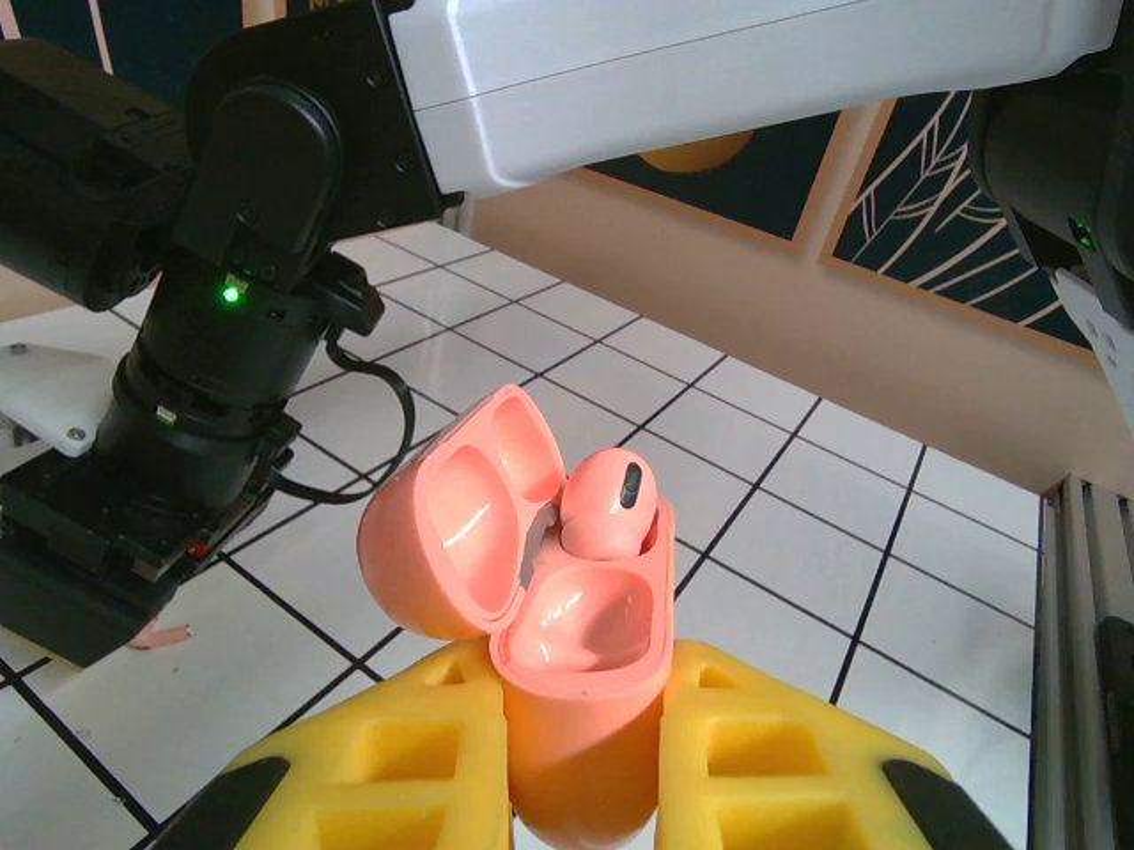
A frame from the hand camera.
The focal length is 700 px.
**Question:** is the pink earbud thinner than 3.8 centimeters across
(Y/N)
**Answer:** Y

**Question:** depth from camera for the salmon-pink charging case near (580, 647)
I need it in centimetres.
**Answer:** 8.9 centimeters

